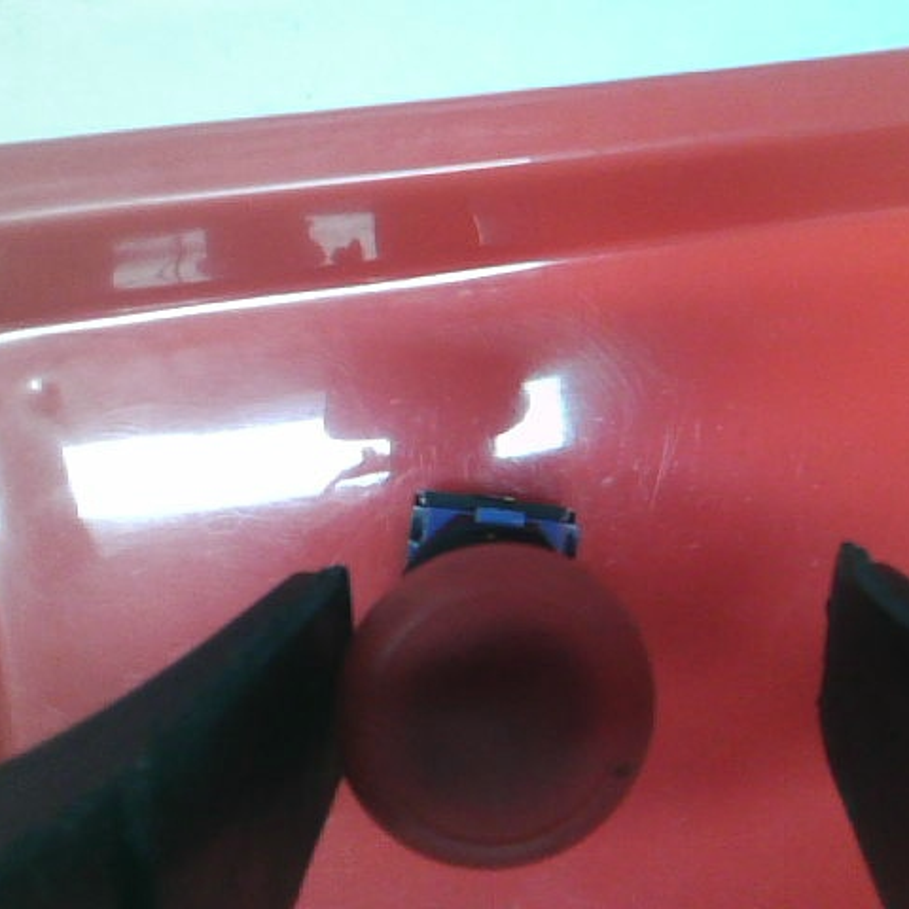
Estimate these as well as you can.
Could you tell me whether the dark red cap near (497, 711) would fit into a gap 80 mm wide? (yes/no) yes
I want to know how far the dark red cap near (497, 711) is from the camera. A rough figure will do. 0.11 m
